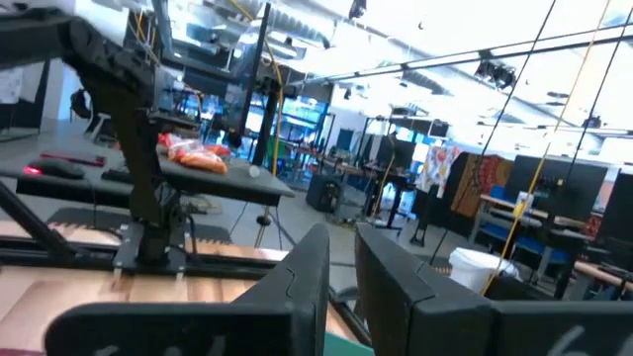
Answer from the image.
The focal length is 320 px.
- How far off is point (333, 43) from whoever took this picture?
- 4.66 meters
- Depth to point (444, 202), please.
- 5.18 meters
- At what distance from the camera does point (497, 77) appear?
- 4.51 meters
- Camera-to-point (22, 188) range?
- 0.76 meters
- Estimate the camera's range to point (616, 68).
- 3.49 meters
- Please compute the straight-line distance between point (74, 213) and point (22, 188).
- 0.12 meters
